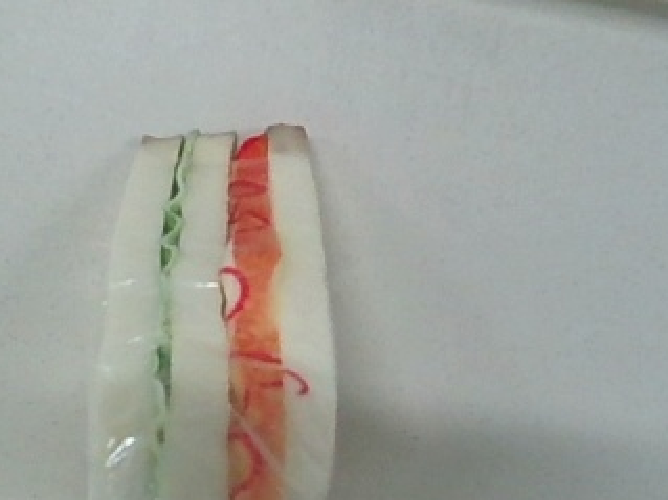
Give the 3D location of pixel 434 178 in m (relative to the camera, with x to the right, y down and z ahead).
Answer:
(0.029, -0.020, 0.236)

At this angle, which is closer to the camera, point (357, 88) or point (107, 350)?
point (107, 350)

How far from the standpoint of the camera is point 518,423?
0.240 metres

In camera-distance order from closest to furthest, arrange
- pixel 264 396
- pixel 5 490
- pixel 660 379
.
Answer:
pixel 264 396 < pixel 5 490 < pixel 660 379

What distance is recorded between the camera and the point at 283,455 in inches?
5.73

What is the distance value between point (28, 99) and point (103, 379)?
10.7cm

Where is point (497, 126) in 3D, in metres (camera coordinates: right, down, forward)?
(0.047, -0.035, 0.238)

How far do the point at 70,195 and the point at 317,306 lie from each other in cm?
9.7

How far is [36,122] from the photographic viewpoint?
0.224 m

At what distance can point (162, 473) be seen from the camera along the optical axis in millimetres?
141

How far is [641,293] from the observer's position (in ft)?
0.799

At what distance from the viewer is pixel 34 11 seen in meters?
0.223

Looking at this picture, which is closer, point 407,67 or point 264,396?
point 264,396

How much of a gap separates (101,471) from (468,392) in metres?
0.125

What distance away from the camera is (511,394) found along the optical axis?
24.0cm

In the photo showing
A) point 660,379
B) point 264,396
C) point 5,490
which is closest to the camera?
point 264,396

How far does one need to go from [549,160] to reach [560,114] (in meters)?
0.014

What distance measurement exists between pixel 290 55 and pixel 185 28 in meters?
0.030

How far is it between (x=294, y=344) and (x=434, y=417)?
0.095 m

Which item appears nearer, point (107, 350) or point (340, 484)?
point (107, 350)

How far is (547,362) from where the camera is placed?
0.241 m

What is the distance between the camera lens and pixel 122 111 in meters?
0.226

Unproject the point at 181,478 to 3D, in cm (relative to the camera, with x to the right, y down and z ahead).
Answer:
(-2.7, 4.1, 14.1)
